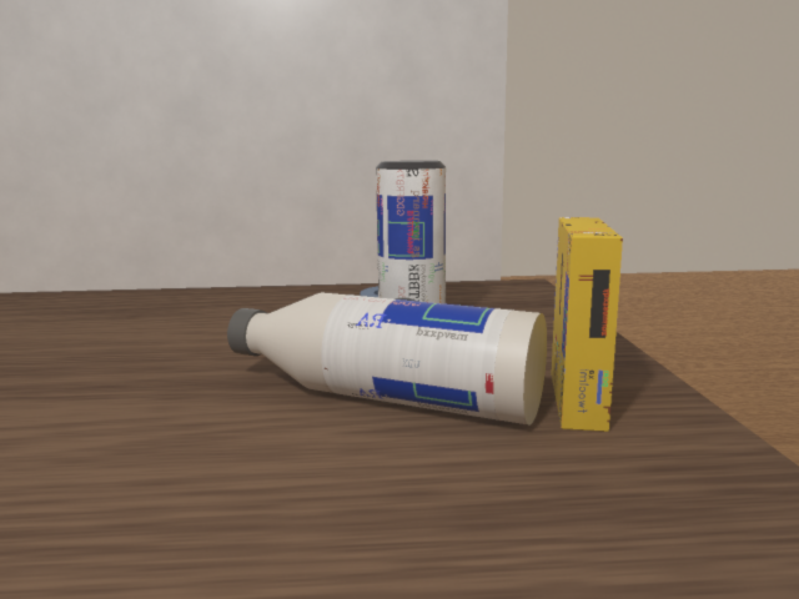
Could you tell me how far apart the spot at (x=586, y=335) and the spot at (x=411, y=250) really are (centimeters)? Roughly 17.9 cm
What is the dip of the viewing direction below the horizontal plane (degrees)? Roughly 14 degrees
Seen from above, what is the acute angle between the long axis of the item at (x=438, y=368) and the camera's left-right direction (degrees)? Roughly 24 degrees
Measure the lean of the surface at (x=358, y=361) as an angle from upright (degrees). Roughly 4 degrees
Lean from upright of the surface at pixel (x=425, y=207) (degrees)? Roughly 0 degrees
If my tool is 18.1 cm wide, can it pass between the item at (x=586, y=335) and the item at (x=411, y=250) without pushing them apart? No
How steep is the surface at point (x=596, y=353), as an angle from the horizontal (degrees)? Roughly 90 degrees
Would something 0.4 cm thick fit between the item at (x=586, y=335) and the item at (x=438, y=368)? Yes
